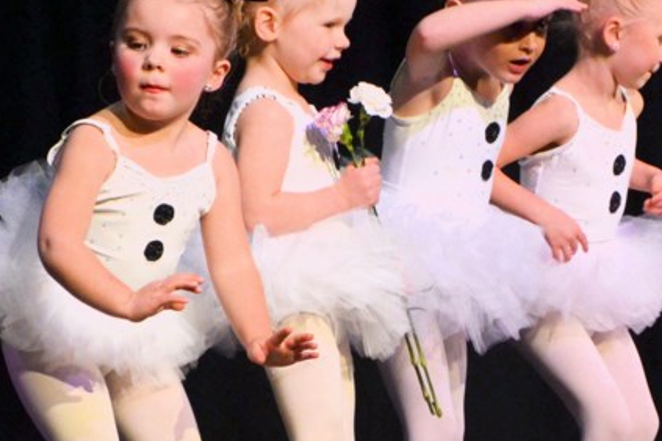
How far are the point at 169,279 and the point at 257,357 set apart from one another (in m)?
0.44

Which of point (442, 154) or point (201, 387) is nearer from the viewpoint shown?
point (442, 154)

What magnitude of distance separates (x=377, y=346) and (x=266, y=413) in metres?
4.78

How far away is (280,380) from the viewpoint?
7.20 metres

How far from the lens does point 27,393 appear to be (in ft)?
22.1

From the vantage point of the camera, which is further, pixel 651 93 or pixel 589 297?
pixel 651 93

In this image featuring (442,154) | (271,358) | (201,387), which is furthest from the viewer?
(201,387)

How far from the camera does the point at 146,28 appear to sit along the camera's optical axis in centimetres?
676

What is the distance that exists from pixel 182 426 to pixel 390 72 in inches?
215

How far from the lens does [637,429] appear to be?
27.0 ft

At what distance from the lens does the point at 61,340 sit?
21.7 ft

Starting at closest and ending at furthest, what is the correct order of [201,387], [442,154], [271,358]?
[271,358]
[442,154]
[201,387]

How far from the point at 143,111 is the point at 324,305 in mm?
555

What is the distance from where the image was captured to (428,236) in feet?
25.5

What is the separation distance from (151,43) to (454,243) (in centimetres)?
118

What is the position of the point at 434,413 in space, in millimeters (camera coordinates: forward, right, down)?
(7558, 174, 326)

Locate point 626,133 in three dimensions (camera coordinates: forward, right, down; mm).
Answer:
(8558, 565, -166)

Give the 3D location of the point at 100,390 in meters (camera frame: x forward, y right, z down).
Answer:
(6.74, -0.34, 0.25)

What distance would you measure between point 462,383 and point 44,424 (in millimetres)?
1444

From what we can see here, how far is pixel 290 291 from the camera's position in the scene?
23.3ft

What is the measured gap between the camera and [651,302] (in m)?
8.38

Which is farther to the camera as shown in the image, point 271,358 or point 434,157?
point 434,157

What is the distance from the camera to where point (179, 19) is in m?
6.79
